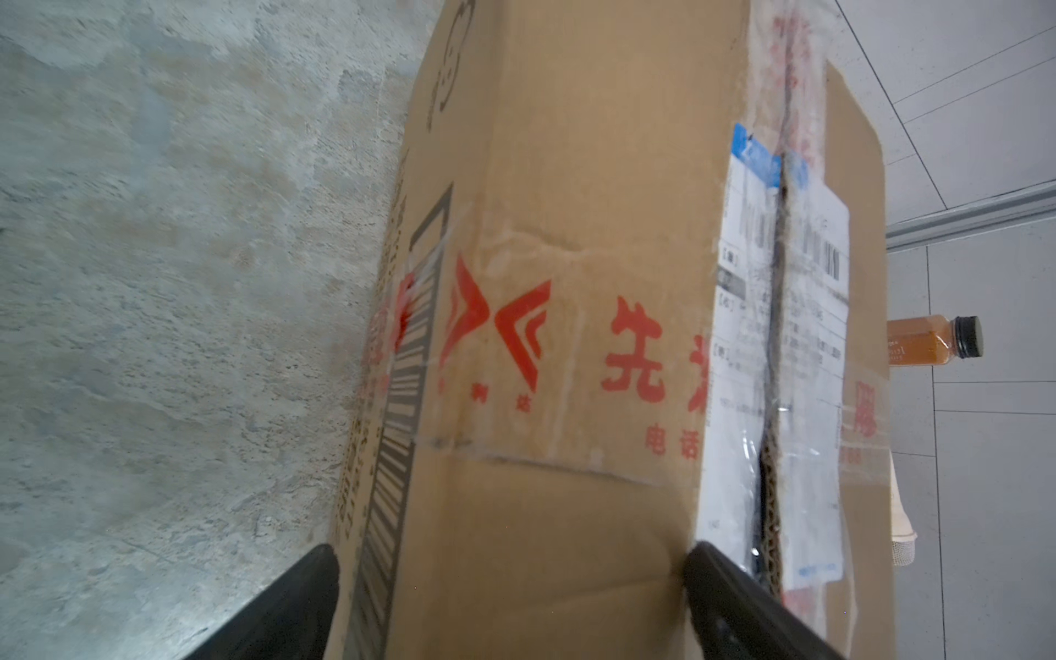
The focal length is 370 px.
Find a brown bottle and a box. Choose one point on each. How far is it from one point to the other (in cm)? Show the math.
Brown bottle: at (925, 340), depth ≈ 41.0 cm
Box: at (518, 498), depth ≈ 6.7 cm
Offset across the image ≈ 46.4 cm
Depth offset = 41.0 - 6.7 = 34.3 cm
Distance = √(offset across the image² + depth offset²) = √(46.4² + 34.3²) = 57.7 cm
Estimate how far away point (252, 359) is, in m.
0.15
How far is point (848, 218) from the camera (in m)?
0.14
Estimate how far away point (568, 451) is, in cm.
7.2
